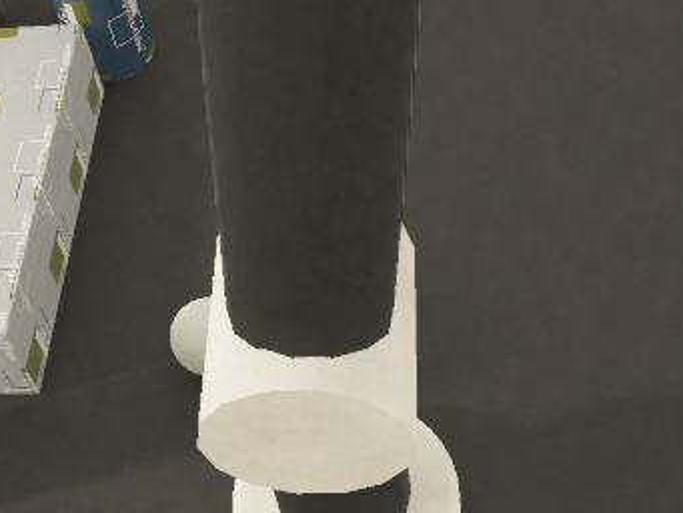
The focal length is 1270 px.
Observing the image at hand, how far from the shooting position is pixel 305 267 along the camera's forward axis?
389 mm

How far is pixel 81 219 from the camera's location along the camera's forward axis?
73.5cm

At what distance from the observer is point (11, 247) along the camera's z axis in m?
0.648

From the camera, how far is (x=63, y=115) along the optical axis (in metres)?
0.709
